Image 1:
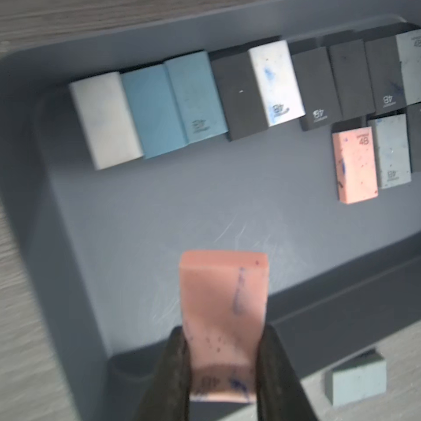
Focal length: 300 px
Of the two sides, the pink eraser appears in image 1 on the right.
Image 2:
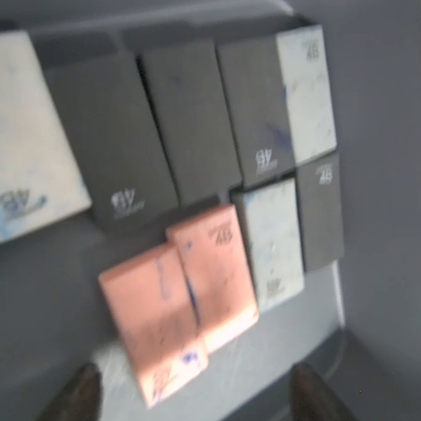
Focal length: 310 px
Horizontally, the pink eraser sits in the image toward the left.
